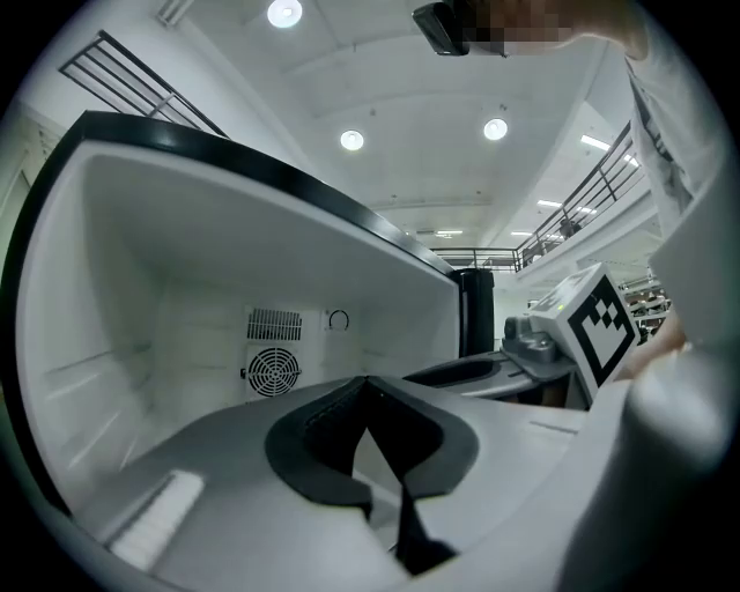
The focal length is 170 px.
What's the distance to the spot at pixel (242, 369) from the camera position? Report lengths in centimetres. The spot at pixel (242, 369) sits about 21.9cm away.
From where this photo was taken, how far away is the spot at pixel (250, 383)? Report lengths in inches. About 8.6in from the camera.
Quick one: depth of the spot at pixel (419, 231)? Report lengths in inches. 320.5in from the camera.
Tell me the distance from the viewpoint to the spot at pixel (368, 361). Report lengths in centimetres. Roughly 34.3cm.
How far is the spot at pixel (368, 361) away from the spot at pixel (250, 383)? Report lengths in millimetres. It comes to 219mm.
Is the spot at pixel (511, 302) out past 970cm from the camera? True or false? False
